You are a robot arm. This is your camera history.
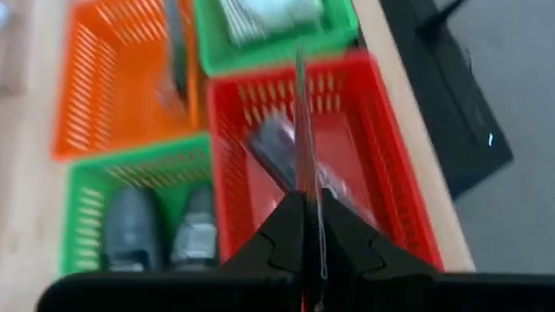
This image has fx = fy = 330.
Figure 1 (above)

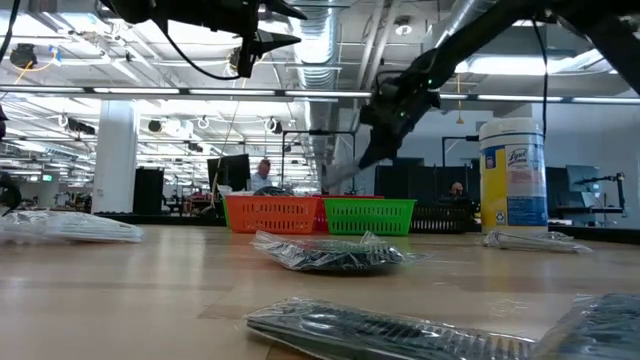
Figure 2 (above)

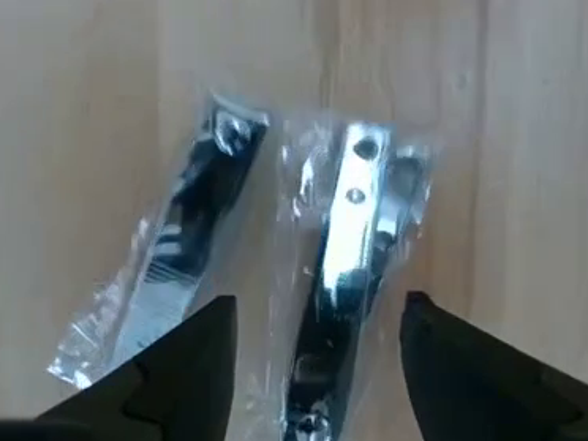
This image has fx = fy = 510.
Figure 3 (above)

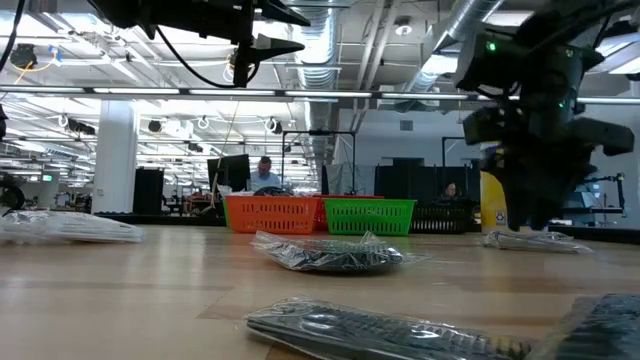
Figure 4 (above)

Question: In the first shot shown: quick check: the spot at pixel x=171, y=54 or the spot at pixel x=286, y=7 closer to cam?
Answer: The spot at pixel x=171, y=54 is in front.

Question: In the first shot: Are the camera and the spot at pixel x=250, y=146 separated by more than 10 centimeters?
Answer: Yes

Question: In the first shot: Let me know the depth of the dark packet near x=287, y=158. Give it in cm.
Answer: Close to 23.8 centimeters.

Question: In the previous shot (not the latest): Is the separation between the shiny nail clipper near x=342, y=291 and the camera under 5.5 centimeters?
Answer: No

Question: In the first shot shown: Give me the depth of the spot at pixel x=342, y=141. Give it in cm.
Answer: The depth is 24.4 centimeters.

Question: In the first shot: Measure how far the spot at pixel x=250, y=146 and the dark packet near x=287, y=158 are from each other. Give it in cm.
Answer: Just about 3.0 centimeters.

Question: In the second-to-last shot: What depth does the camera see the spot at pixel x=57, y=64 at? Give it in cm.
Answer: About 12.3 centimeters.

